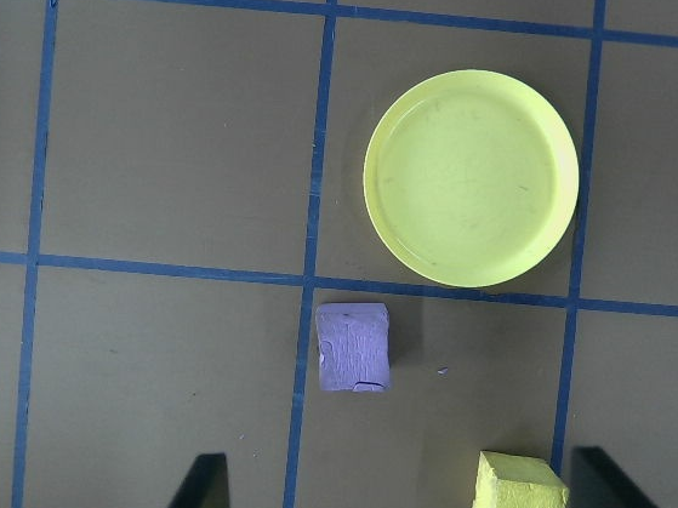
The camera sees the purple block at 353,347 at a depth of 46.9 cm.
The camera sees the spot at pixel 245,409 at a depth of 50.8 cm.
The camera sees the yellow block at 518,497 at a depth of 44.6 cm.
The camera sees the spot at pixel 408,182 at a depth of 49.6 cm.
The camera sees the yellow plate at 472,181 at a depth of 49.6 cm.
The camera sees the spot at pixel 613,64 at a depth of 49.4 cm.
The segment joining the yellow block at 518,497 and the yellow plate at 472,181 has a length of 26.7 cm.
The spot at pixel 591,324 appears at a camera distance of 50.1 cm.
